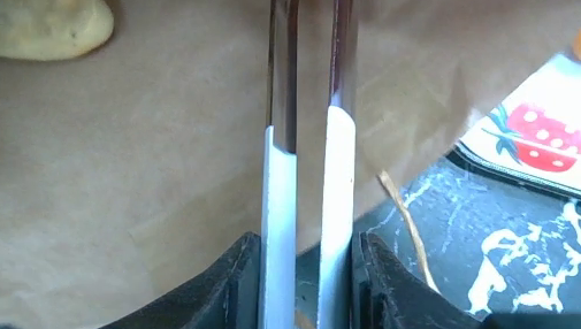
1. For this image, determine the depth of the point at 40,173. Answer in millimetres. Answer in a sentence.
The range from the camera to the point at 40,173 is 286 millimetres.
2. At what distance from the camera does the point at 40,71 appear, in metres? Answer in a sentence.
The range from the camera to the point at 40,71 is 0.290 metres.
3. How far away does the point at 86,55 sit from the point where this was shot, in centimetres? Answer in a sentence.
The camera is separated from the point at 86,55 by 29.0 centimetres.
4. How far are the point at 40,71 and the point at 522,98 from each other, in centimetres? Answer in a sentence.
Taking depth into account, the point at 40,71 and the point at 522,98 are 27.3 centimetres apart.
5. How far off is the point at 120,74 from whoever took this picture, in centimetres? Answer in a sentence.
Looking through the camera, the point at 120,74 is about 28.8 centimetres away.
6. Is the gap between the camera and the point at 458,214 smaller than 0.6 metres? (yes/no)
yes
